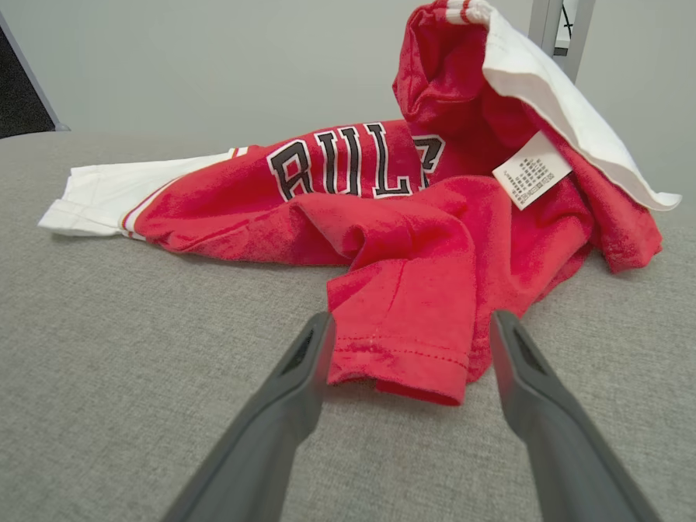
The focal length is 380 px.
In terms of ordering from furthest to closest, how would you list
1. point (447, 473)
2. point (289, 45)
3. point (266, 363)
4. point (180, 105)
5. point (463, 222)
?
point (180, 105) > point (289, 45) > point (463, 222) > point (266, 363) > point (447, 473)

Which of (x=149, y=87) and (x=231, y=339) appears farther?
(x=149, y=87)

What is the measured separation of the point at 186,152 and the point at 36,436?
0.292 m

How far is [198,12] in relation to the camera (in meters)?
0.645

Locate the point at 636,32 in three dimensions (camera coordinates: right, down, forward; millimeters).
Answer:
(337, -272, 414)

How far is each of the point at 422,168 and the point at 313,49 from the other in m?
0.436

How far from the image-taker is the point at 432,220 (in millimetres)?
167

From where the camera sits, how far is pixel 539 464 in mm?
65

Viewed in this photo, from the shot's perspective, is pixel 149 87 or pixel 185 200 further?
pixel 149 87

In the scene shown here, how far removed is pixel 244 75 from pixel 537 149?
23.96 inches

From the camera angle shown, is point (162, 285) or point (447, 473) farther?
point (162, 285)

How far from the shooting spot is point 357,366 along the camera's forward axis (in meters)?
0.121

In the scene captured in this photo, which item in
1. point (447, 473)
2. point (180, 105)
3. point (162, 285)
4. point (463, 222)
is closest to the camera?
point (447, 473)

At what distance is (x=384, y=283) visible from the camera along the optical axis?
0.150 metres

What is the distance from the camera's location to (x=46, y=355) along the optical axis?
0.587 ft

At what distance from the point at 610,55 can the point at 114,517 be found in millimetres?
606

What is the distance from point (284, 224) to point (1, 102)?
183.4cm

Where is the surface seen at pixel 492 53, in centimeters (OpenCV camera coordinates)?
(6.2, -9.0, 16.4)

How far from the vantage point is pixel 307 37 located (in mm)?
592

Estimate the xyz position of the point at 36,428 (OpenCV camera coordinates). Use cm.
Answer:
(-11.4, 6.2, 15.0)

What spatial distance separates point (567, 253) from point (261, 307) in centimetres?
14.7

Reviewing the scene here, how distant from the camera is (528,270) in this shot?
6.27 inches

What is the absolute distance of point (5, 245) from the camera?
0.261 meters
